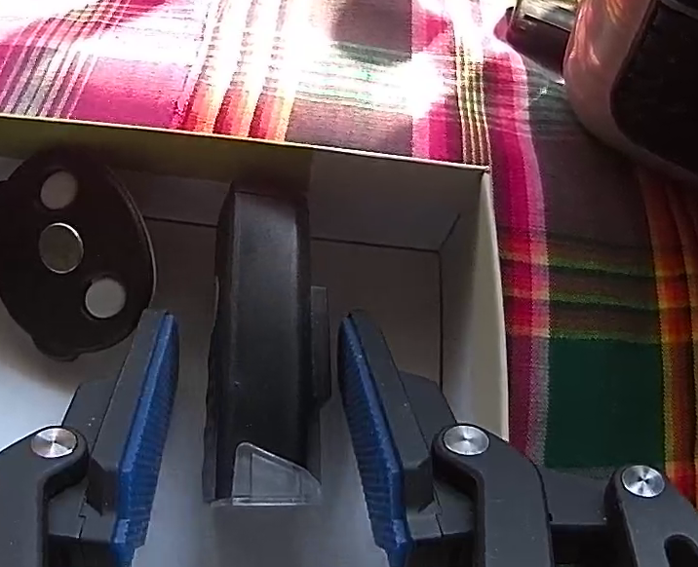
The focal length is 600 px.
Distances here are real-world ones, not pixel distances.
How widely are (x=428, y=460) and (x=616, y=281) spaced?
10.4 cm

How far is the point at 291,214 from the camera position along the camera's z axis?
0.123 metres

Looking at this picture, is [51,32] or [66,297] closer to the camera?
[66,297]

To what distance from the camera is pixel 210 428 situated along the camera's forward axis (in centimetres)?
10.9

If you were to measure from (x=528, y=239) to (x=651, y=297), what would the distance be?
0.138ft

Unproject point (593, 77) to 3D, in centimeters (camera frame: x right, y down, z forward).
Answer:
(7.3, -5.6, 15.7)

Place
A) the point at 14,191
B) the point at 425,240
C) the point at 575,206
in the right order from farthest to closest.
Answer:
the point at 575,206 > the point at 425,240 > the point at 14,191

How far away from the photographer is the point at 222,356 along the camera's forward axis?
0.354 feet

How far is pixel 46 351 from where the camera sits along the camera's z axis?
123 mm

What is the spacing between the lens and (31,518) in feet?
0.205

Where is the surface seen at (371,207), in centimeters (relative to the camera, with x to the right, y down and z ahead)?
(0.5, -1.7, 13.6)

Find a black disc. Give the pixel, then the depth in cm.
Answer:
(69, 266), 11.3 cm

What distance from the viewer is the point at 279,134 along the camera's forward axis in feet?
0.543

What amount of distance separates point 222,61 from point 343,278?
0.271 feet

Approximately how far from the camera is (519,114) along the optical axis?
0.598ft

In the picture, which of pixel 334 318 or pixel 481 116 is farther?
pixel 481 116

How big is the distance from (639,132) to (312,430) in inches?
4.88

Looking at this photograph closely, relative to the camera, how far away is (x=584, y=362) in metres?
0.148
